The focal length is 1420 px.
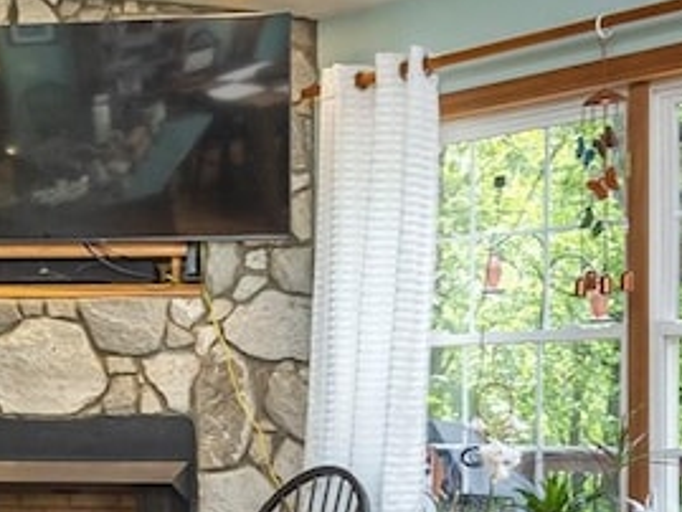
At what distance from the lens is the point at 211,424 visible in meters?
4.80

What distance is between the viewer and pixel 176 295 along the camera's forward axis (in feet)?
16.0

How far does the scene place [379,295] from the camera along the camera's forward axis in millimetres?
4472

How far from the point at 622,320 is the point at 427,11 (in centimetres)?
130

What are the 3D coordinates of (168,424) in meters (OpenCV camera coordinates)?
(-0.58, 0.57, 4.80)

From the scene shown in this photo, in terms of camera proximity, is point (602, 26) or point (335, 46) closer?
point (602, 26)

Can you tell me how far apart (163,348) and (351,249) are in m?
0.76

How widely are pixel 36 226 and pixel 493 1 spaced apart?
66.9 inches

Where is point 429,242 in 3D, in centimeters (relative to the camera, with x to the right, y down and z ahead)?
(28, -4, 448)

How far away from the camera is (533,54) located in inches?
171

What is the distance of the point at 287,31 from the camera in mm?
4787

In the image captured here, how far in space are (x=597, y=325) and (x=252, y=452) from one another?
132cm

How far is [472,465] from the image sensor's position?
439cm

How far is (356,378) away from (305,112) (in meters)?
1.02

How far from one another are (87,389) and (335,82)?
1.33 metres

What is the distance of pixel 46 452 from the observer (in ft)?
15.8

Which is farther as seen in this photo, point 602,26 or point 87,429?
point 87,429

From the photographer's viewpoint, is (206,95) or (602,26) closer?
(602,26)

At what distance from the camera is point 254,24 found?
4.79 meters

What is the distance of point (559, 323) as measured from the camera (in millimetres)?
4254

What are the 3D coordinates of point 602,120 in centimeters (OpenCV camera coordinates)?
(76, -39, 413)
